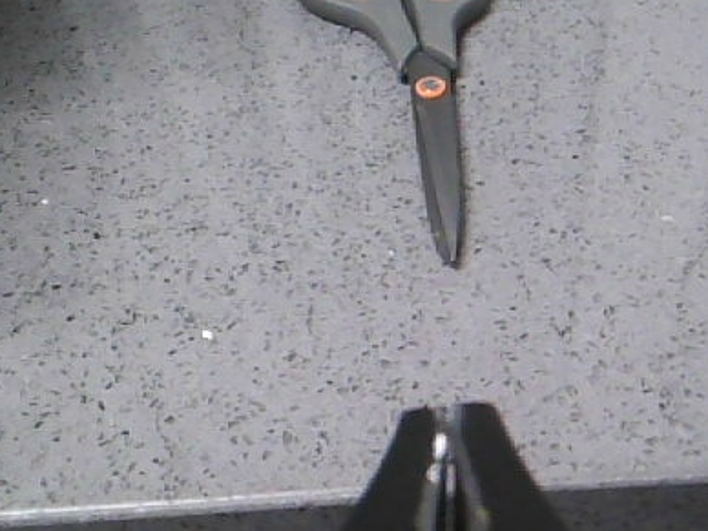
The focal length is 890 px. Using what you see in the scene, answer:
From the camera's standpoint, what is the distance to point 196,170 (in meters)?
0.32

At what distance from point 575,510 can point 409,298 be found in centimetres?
7.7

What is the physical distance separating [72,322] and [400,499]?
20.3 centimetres

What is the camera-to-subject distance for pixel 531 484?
3.63 inches

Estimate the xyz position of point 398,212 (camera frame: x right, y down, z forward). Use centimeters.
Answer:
(1.5, -1.7, 29.2)

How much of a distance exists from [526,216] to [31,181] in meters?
0.17

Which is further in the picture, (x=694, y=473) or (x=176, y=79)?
(x=176, y=79)

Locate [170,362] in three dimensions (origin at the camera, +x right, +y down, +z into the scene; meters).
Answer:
(-0.051, 0.027, 0.260)

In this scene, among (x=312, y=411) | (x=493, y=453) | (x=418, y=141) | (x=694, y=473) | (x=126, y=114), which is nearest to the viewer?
(x=493, y=453)

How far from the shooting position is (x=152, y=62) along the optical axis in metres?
0.36

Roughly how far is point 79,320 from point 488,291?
12.0 cm

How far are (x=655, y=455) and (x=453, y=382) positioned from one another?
0.184 feet

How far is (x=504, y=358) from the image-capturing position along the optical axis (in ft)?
0.81

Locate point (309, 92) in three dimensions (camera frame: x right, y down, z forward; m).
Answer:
(-0.017, -0.066, 0.340)

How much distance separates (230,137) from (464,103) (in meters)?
0.09

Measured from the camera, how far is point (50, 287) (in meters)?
0.28

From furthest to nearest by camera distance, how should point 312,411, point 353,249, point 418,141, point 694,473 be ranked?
point 418,141 → point 353,249 → point 312,411 → point 694,473

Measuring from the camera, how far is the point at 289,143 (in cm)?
32.1

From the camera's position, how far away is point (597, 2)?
0.37 metres

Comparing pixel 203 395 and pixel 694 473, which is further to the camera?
pixel 203 395

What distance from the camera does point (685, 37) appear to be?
34.3 centimetres

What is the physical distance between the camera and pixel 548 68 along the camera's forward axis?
1.108 feet

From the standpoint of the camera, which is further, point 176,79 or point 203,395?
point 176,79
